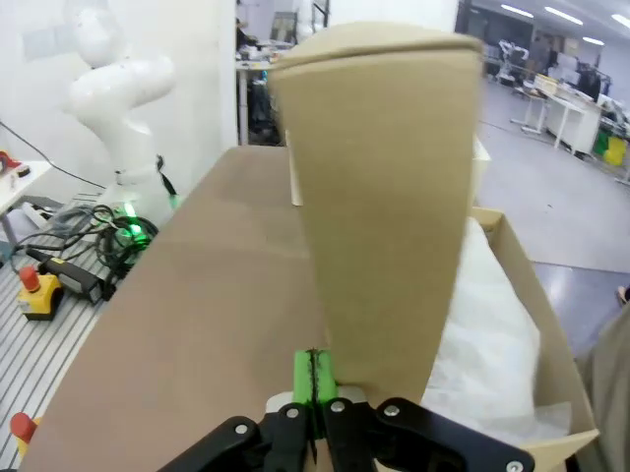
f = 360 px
Which sits closer to the camera, point <524, 222> or point <350, 448>, in this frame?
point <350, 448>

I need to know: is point <194, 166> over 4 feet from the camera? (Y/N)
Y

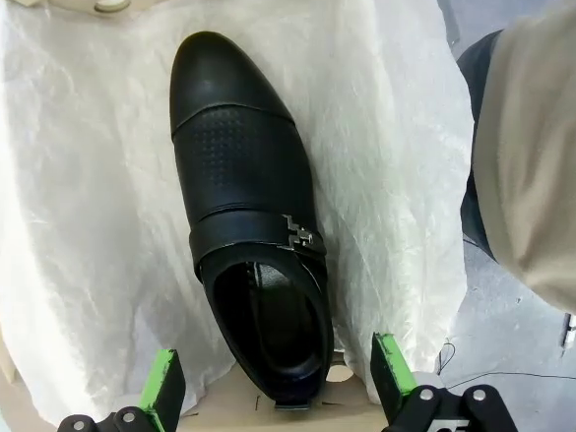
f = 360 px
Which sits closer to the camera, point <211, 172> or point <260, 72>, in this frame?
point <211, 172>

I need to know: is point <34, 288> over 0.4 feet from the camera? (Y/N)
Y

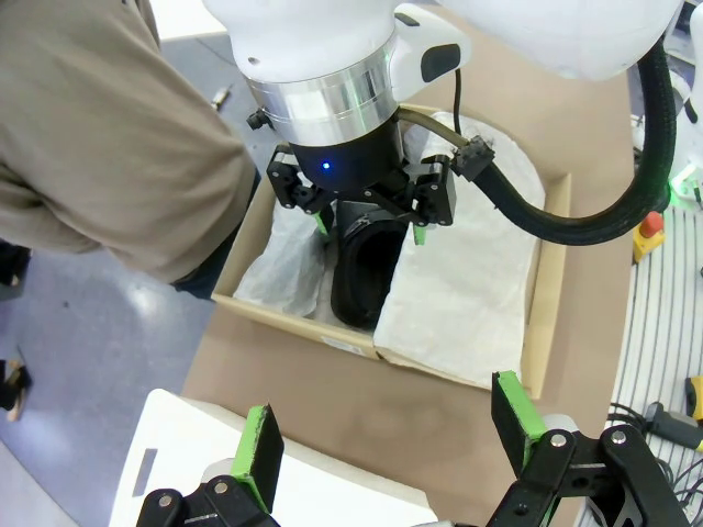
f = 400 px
Which sits closer to the camera, point <105, 336> or point <189, 450>, in this frame?
point <189, 450>

I need to know: is point <37, 299> over 3 feet from the camera? (Y/N)
Y

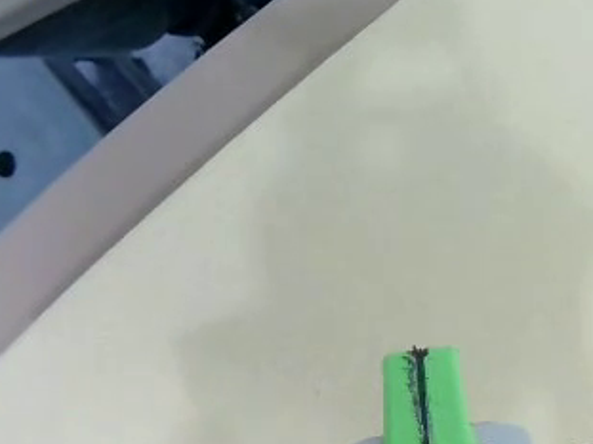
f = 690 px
I need to know: is point <542, 262> over 1 foot from the camera? (Y/N)
N

